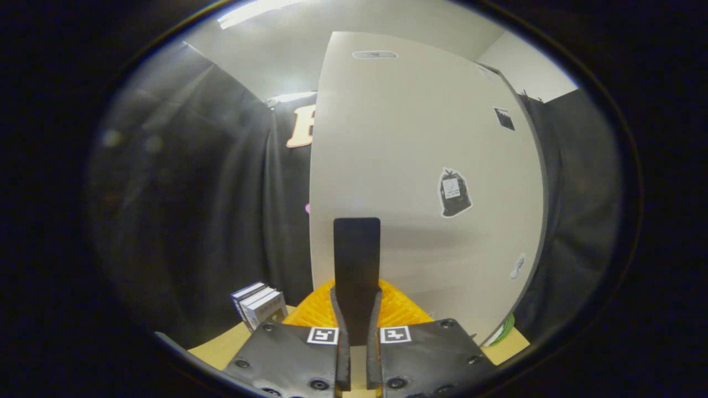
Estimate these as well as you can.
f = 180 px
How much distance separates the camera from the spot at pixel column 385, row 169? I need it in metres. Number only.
0.168
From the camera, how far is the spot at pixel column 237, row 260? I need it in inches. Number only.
25.3
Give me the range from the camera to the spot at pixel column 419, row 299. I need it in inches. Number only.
6.2
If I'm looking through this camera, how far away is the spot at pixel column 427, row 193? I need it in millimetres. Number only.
166
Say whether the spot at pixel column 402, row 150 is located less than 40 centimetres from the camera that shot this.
Yes.
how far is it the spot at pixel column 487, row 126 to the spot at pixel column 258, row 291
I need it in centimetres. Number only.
69.4
